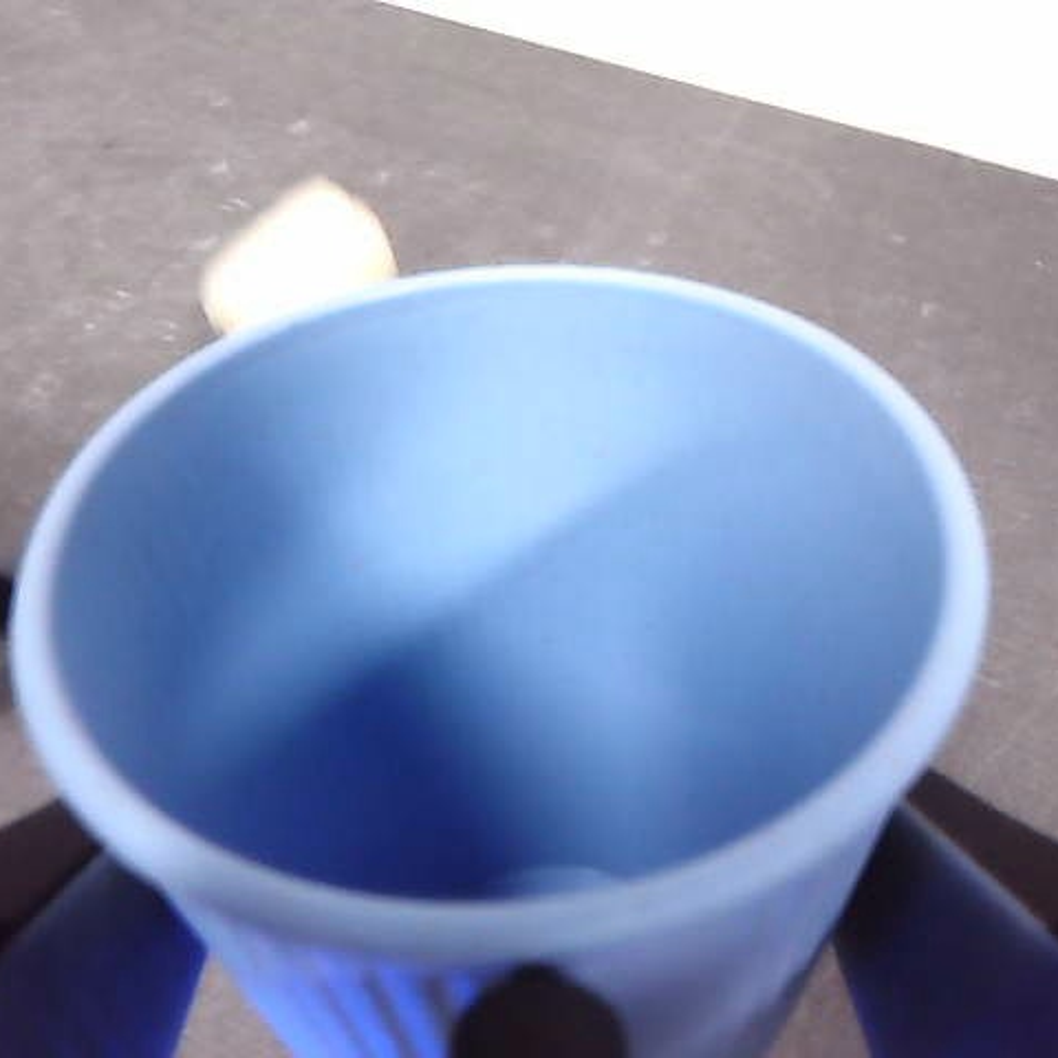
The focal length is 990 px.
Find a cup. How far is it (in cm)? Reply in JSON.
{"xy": [497, 633], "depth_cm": 13.6}
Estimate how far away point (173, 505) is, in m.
0.099
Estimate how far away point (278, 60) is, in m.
0.721
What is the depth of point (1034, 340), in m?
0.568
